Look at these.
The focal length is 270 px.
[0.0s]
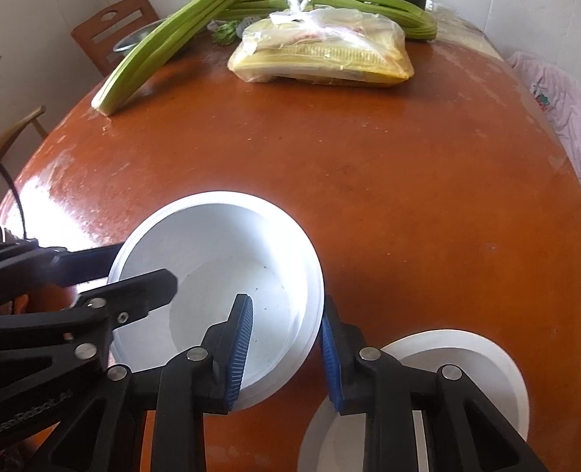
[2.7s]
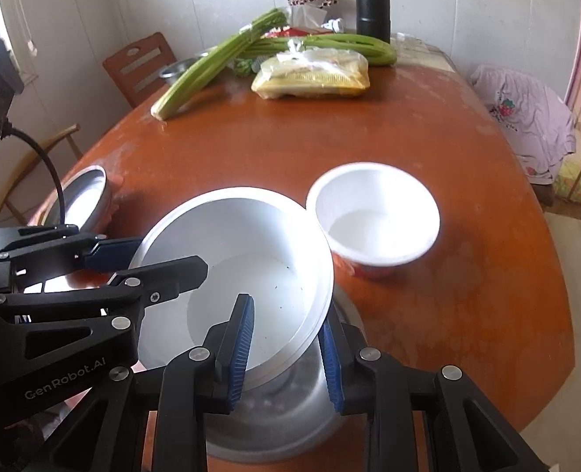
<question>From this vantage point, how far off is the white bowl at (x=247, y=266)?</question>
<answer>roughly 6.4in</answer>
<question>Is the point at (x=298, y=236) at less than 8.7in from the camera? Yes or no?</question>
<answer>yes</answer>
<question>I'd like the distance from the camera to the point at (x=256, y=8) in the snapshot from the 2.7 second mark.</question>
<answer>roughly 34.5in</answer>
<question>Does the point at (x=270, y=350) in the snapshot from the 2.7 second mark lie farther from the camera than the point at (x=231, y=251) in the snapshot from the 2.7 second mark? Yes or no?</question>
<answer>no</answer>
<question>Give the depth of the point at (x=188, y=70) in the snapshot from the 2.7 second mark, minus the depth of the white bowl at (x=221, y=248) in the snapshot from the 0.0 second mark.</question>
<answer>11.6in</answer>
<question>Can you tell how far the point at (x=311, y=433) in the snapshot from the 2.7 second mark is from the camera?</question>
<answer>roughly 4.9in</answer>
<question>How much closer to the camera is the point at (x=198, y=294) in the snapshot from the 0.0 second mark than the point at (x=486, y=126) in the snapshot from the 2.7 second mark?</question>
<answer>8.7in</answer>
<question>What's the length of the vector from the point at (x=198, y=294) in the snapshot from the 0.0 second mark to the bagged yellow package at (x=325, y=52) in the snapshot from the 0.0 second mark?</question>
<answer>roughly 10.3in</answer>
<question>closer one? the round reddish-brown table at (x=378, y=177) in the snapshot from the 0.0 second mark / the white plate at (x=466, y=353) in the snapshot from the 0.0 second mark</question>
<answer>the white plate</answer>
